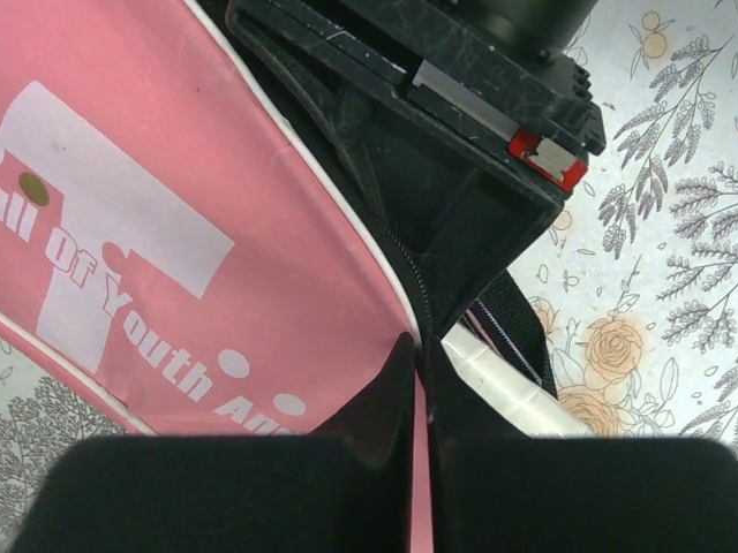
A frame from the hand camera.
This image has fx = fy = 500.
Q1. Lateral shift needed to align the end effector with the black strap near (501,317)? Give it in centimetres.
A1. 3.1 cm to the right.

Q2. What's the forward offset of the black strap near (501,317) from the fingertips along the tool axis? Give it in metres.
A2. About 0.037 m, forward only.

